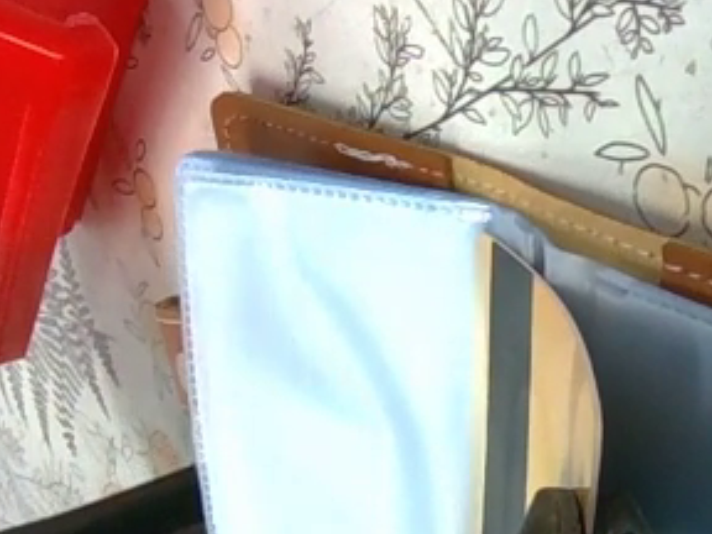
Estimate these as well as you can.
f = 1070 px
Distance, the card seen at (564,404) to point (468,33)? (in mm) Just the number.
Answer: 54
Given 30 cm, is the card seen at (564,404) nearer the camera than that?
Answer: Yes.
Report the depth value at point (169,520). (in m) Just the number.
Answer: 0.233
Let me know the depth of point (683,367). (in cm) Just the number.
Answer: 13.1
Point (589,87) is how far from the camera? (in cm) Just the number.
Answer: 13.7
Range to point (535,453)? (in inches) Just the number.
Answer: 6.2
